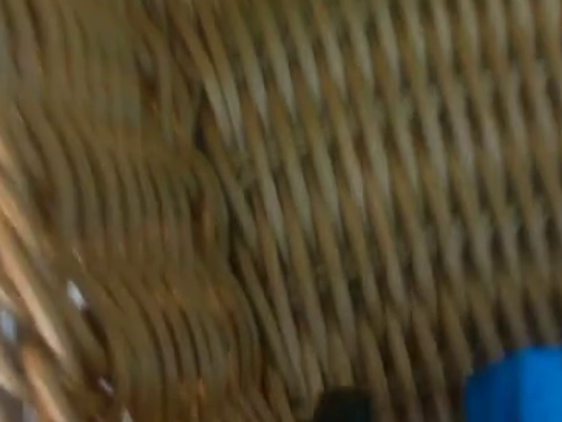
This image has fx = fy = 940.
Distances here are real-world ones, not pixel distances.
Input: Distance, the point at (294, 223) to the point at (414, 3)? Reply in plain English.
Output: ~1.9 inches
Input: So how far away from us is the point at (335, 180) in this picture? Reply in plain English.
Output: It's roughly 7.1 inches from the lens.
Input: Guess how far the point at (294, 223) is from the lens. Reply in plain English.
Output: Looks like 7.1 inches.
